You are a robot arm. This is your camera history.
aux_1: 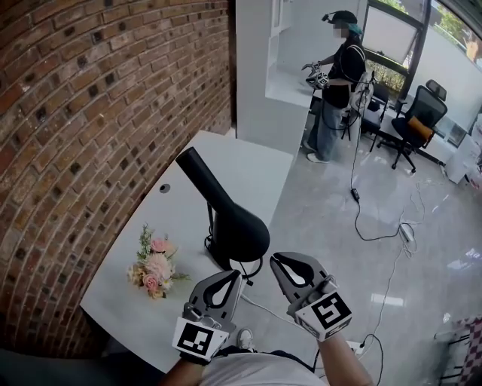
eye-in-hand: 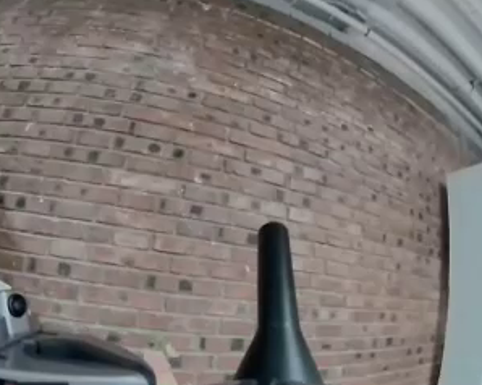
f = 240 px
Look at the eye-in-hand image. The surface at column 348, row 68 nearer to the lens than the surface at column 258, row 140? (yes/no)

No

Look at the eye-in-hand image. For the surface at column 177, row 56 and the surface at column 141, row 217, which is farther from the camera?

The surface at column 177, row 56

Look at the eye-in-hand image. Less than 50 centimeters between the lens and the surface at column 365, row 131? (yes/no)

No

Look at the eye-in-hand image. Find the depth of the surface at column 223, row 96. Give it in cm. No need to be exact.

93 centimeters

